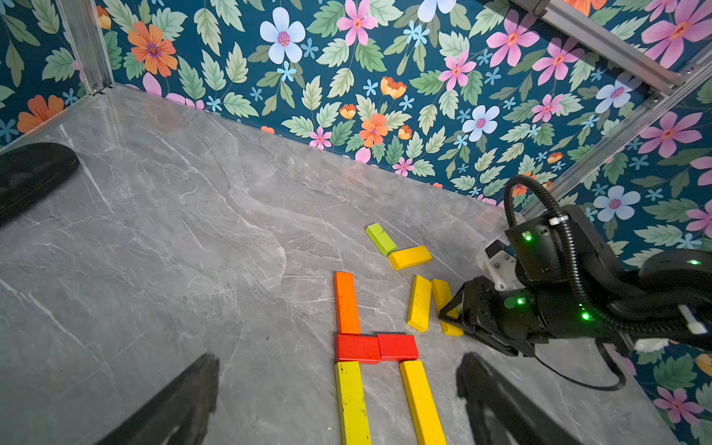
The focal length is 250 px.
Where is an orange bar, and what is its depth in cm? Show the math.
Location: (347, 309)
Edges: (344, 272), (349, 334)
Apparent size = √((349 − 344)² + (334 − 272)²) = 62 px
True size ≈ 8.6 cm
Distance = focal length × true size / apparent size = 250 × 8.6 / 62 = 34.7 cm
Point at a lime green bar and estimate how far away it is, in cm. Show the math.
Location: (379, 237)
Edges: (370, 225), (391, 252)
Apparent size = √((391 − 370)² + (252 − 225)²) = 34 px
True size ≈ 6.3 cm
Distance = focal length × true size / apparent size = 250 × 6.3 / 34 = 46.3 cm
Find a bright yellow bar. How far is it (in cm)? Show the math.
Location: (419, 309)
Edges: (416, 329), (422, 277)
Apparent size = √((422 − 416)² + (329 − 277)²) = 52 px
True size ≈ 9.0 cm
Distance = focal length × true size / apparent size = 250 × 9.0 / 52 = 43.3 cm
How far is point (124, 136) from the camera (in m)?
0.427
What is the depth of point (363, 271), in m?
0.426
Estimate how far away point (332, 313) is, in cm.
36.0
